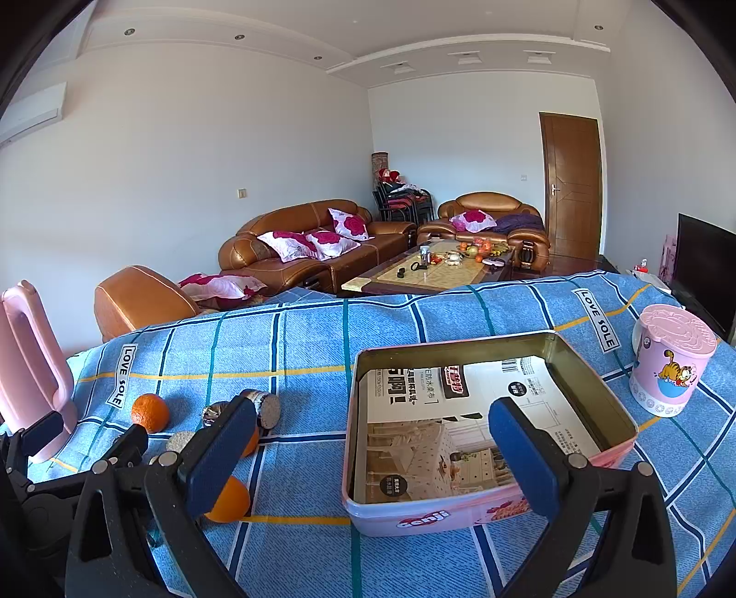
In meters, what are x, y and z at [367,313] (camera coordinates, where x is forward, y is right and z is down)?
(0.309, -0.004, -0.003)

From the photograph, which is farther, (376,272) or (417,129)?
(417,129)

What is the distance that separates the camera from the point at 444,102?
10.596ft

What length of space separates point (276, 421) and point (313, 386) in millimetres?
53

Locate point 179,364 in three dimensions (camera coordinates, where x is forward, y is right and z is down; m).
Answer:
(0.281, -0.232, 0.058)

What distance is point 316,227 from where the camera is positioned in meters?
2.79

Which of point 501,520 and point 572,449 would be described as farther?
point 572,449

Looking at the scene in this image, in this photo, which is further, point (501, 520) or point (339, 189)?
point (339, 189)

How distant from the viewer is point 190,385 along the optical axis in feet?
0.88

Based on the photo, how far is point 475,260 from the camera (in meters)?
1.72

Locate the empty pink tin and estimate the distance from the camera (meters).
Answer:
(488, 515), 0.128 meters

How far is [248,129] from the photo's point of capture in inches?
85.87

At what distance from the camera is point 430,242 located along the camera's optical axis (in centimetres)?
267.3

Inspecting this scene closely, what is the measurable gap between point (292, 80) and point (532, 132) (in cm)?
326.3

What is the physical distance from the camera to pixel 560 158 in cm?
284.3

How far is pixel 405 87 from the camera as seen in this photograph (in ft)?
10.96

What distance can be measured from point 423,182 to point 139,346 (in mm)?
4321

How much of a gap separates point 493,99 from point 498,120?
0.36m
